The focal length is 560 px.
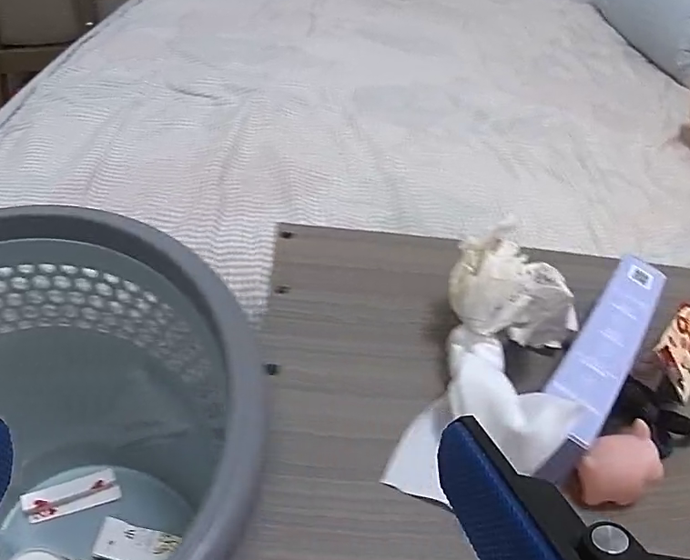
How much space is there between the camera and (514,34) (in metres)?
1.124

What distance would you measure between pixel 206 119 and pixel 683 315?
55.5 centimetres

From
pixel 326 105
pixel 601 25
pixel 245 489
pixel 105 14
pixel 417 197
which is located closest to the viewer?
pixel 245 489

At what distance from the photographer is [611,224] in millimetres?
596

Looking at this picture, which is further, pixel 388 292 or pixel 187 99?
pixel 187 99

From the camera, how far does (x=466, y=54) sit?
95.3cm

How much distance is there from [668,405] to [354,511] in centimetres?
20.0

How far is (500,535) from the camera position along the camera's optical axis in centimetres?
8.9

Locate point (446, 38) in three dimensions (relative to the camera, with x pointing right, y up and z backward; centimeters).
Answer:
(21.4, 46.2, -100.8)

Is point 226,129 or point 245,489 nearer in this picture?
point 245,489

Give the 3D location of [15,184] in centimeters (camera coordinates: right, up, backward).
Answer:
(-34.1, 10.2, -50.6)

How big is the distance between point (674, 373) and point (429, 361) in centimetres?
13.7

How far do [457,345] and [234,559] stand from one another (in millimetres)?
143

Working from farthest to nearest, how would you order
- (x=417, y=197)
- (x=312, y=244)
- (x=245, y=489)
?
(x=417, y=197) > (x=312, y=244) > (x=245, y=489)

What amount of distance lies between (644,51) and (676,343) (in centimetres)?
129.0

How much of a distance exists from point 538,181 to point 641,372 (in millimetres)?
391

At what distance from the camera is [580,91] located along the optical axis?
917 mm

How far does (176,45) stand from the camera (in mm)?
824

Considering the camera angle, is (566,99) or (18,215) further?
(566,99)

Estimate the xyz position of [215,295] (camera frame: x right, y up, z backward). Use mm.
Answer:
(-59, -7, -250)

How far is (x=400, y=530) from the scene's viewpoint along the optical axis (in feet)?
0.722

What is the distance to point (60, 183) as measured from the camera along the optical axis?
1.693ft

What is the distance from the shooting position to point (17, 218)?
0.919 feet
